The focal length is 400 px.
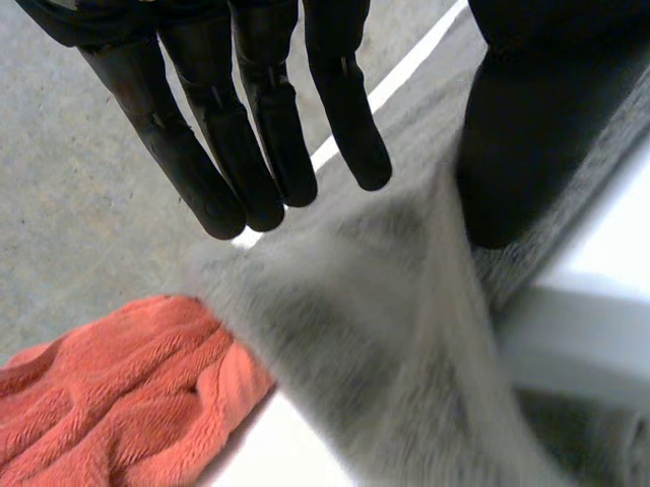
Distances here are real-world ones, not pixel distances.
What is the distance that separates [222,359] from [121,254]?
42.7cm

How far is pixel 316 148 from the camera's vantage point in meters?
0.679

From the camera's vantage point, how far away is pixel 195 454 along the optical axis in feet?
0.582

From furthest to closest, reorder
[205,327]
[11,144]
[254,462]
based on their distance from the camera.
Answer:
[11,144], [205,327], [254,462]

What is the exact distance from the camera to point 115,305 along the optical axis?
56.8cm

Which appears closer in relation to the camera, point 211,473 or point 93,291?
point 211,473

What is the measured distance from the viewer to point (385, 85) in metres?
0.679

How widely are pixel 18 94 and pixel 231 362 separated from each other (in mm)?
527

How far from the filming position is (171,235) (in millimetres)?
592

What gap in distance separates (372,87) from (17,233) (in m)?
0.582

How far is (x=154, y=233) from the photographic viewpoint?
582mm

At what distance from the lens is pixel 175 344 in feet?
0.744

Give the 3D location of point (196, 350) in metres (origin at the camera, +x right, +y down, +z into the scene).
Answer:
(-0.073, 0.059, 0.225)

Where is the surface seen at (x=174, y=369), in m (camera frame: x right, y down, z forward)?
(-0.082, 0.067, 0.215)

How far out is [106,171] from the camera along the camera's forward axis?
0.550 meters

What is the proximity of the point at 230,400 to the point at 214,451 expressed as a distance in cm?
2.3

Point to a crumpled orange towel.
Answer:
[113,396]

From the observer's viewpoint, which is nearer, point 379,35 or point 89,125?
point 89,125
